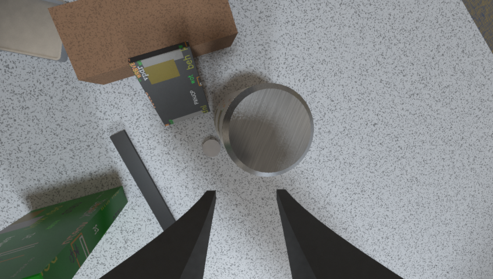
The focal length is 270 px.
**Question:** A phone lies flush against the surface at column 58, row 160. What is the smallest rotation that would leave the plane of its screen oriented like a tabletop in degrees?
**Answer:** 0°

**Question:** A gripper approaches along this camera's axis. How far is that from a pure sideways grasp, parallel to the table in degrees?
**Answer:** 78°

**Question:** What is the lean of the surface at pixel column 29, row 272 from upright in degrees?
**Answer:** 0°

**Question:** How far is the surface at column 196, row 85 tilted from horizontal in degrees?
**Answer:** 47°

